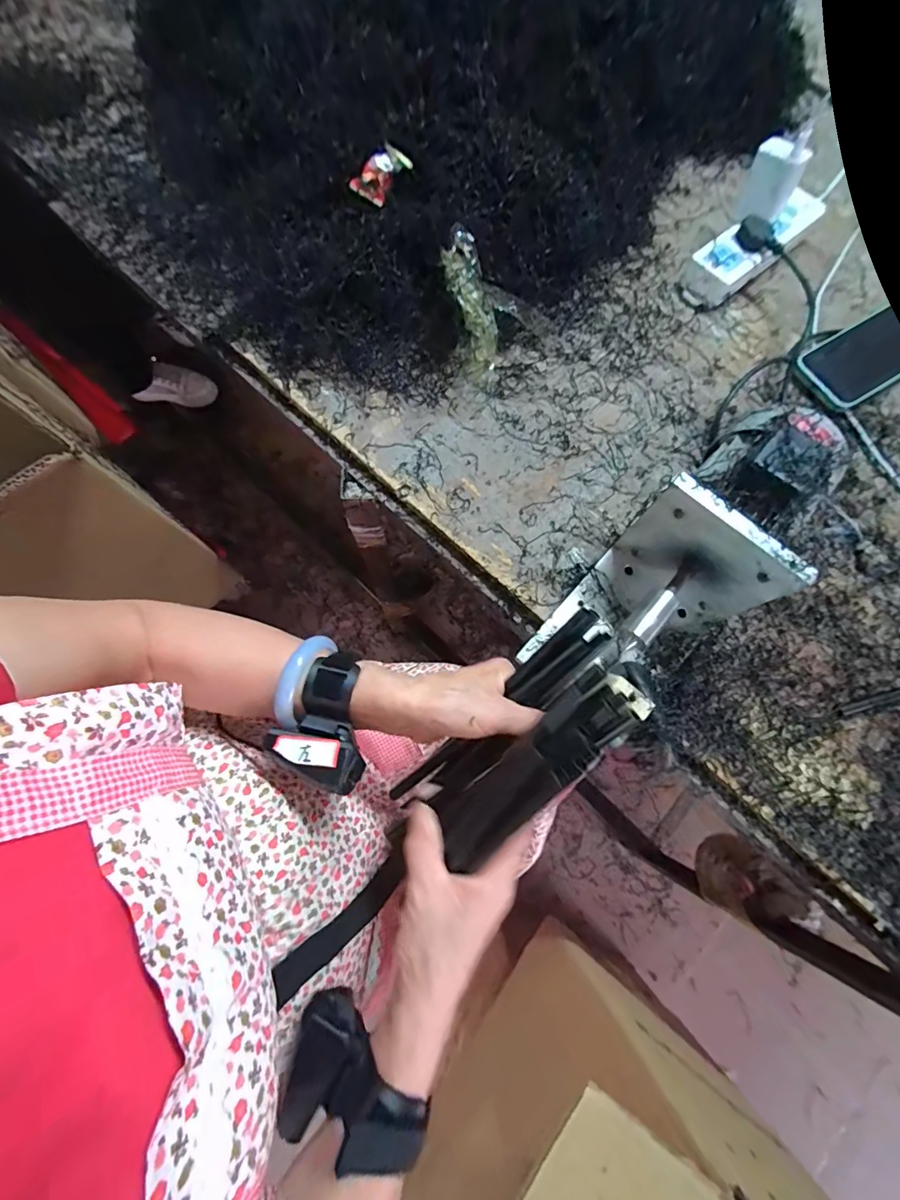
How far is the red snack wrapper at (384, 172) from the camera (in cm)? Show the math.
Edge pixels: (399, 150), (362, 198)
Physical size ≈ 6.3 cm
Apparent size = √((399 - 362)² + (198 - 150)²) = 61 px
Focal length ≈ 450 px
Depth = focal length · physical size / apparent size = 450 · 6.3 / 61 = 46.5 cm
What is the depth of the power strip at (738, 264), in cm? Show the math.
Edge pixels: (683, 298), (815, 197)
Physical size ≈ 19.8 cm
Apparent size = √((815 - 683)² + (298 - 197)²) = 166 px
Depth = focal length · physical size / apparent size = 450 · 19.8 / 166 = 53.7 cm
